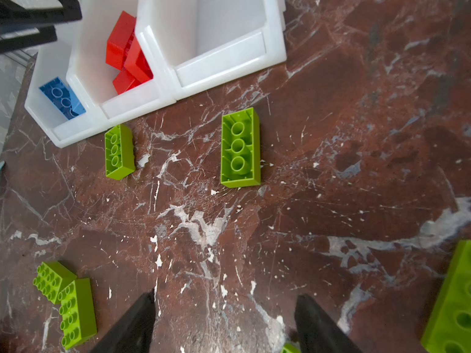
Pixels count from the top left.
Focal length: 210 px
The Euclidean distance from the gripper fingertips to the green brick at (120, 166) is 23 centimetres.
Lining the jaws up with the red lego at (122, 33) requires a translation of 12 centimetres left and 13 centimetres up.
Lining my fingers up with the green lego at (463, 320) takes a sideways move of 13 centimetres right.
Relative to the camera, the green lego at (463, 320) sits at a depth of 11 centimetres.
In the gripper's forward direction, the gap from the tips to the red lego at (122, 33) measures 25 centimetres.
